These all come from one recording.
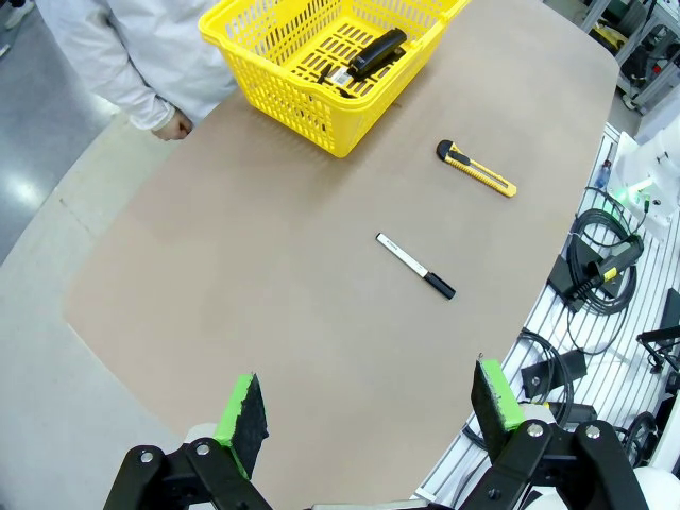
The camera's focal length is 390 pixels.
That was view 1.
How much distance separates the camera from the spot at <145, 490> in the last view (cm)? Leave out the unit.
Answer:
8.2
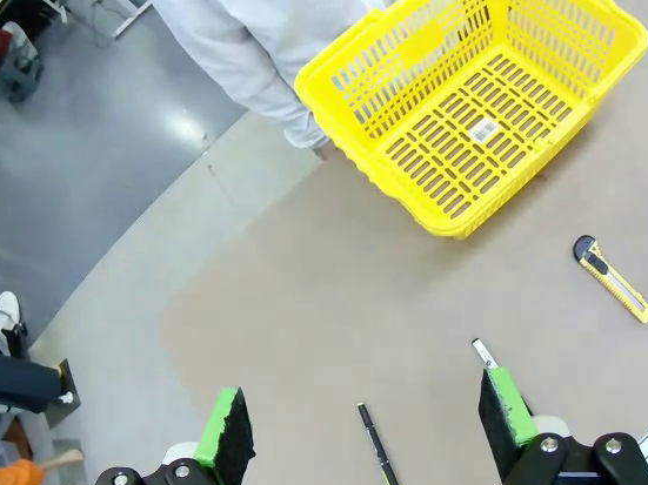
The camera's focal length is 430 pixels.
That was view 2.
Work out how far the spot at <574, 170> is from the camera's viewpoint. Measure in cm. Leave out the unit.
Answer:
50.4
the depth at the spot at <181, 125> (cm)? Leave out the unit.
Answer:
203.0
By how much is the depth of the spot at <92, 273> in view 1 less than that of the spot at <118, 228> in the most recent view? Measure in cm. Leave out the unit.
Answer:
150.3
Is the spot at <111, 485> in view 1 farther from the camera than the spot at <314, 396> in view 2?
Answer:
yes
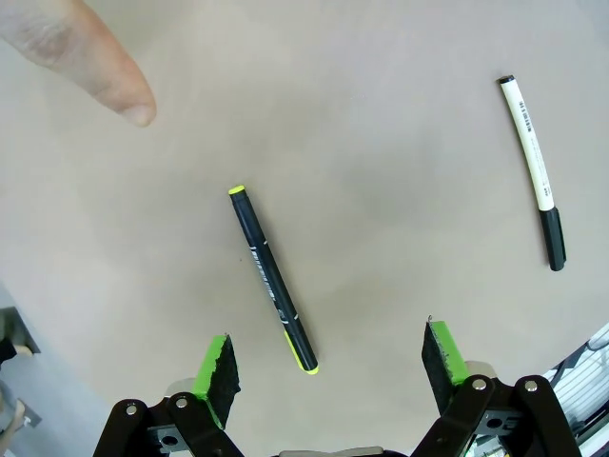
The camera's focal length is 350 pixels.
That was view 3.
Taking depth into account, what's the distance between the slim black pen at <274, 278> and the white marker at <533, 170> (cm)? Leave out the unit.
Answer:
17.3
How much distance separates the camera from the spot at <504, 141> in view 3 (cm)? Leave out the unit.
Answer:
17.9
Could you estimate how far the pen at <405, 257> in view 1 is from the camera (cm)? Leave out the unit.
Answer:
53.0
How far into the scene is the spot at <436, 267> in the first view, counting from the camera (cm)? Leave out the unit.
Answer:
53.6
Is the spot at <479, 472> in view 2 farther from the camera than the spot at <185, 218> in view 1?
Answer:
no
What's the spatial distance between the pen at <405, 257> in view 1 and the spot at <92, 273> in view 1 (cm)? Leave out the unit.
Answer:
47.1
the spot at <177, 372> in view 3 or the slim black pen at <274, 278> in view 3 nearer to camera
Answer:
slim black pen at <274, 278> in view 3
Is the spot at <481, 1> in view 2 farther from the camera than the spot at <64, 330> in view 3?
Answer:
yes
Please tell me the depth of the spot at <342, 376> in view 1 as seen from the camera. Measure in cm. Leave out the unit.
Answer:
49.3
